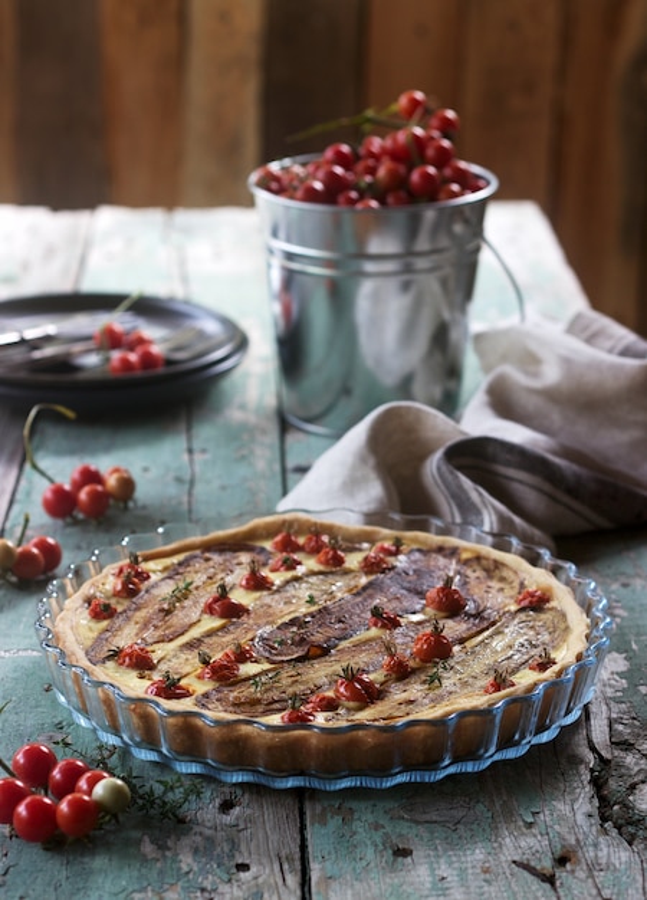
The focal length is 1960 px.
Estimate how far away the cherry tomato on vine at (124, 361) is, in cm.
136.6
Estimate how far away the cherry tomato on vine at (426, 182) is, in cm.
126.6
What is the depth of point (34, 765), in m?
0.892
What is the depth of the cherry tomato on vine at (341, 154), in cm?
128.8
